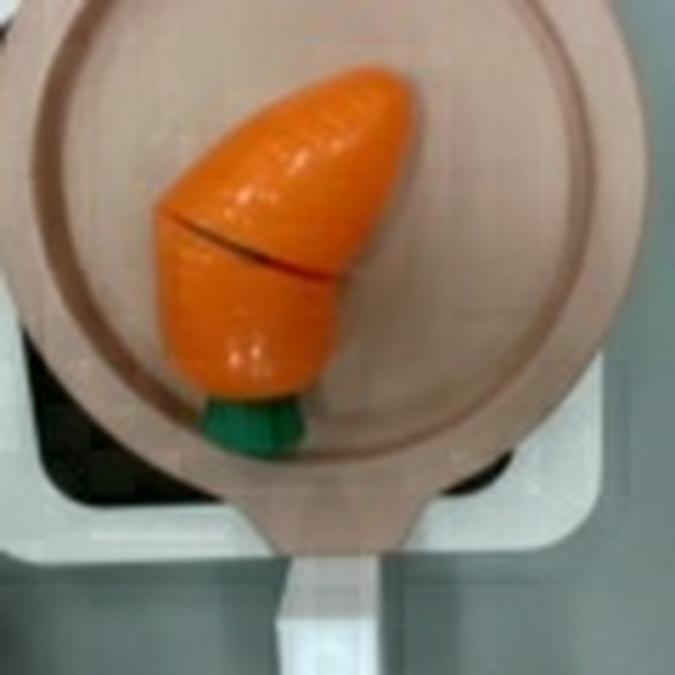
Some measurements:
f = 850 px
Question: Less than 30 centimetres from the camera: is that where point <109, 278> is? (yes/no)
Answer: yes

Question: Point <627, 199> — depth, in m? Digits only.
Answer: 0.167

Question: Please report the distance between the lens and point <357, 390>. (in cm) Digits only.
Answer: 18.8

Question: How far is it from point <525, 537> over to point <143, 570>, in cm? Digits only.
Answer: 11.4

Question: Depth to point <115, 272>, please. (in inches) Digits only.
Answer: 7.3

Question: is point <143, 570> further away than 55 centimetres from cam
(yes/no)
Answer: no

